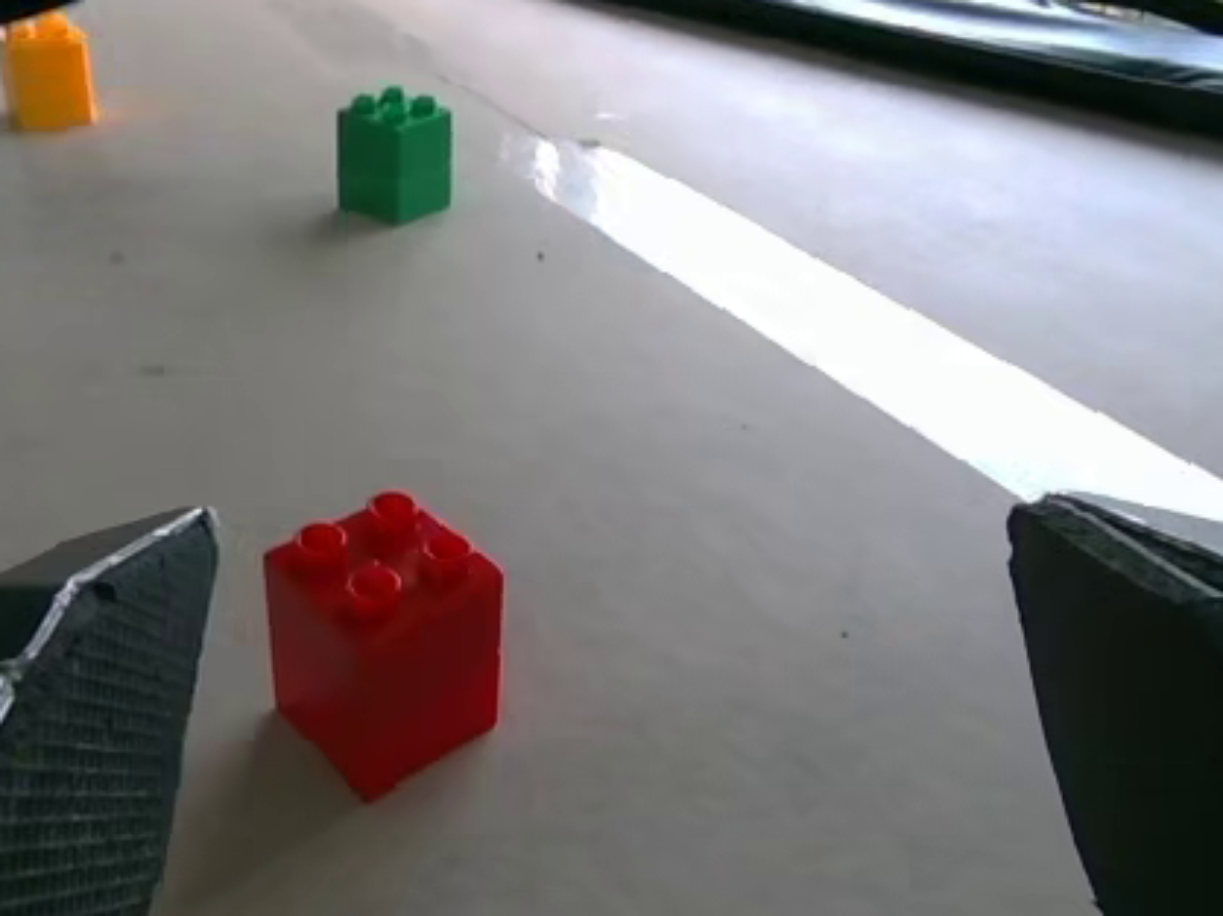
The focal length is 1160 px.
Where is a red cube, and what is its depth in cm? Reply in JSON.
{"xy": [384, 633], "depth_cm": 18.4}
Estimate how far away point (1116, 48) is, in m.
0.596
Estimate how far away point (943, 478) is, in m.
0.290
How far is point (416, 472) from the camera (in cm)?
28.3
